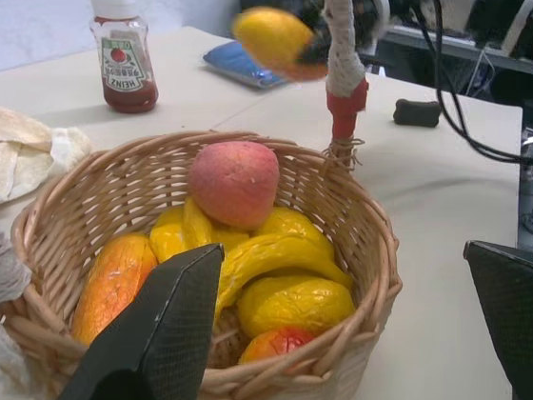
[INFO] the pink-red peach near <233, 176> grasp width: 6.3 centimeters.
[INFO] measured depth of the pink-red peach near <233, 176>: 24.2 centimeters.
